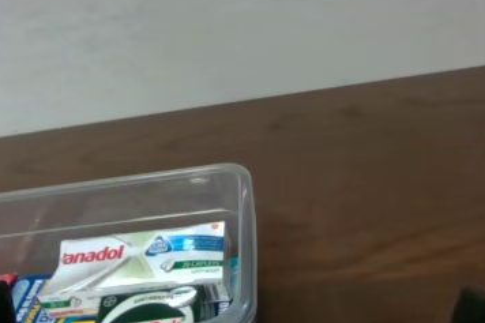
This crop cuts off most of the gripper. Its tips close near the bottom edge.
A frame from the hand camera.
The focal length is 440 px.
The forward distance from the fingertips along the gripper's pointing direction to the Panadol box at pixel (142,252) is 16 centimeters.
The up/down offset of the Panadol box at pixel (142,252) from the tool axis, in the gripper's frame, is 10 centimeters down.
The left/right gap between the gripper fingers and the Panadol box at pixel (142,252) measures 6 centimeters to the left.
